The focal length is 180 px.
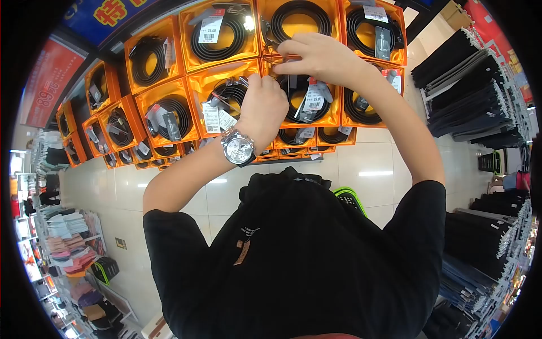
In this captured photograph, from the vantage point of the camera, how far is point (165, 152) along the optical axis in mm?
625

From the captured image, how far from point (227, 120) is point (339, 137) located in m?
0.409

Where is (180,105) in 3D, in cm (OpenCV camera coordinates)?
(-21.8, -16.0, 32.2)

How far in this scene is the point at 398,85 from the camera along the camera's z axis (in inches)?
10.22

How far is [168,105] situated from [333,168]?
1.403 meters

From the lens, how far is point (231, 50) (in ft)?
0.837

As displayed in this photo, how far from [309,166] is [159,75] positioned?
1.382 m

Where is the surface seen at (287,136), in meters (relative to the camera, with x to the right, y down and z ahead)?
(0.034, -0.142, 0.607)

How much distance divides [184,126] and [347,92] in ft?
1.190

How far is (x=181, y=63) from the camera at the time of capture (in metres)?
0.258

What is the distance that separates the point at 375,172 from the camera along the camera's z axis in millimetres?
1441

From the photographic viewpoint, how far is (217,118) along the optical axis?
336 millimetres

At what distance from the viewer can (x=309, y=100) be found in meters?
0.295

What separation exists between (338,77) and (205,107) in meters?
0.261

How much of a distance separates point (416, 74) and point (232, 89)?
2.336 m

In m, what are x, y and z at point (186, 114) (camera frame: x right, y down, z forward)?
(-0.203, -0.139, 0.333)

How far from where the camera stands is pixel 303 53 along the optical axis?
19.1 cm

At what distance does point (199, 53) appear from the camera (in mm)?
252
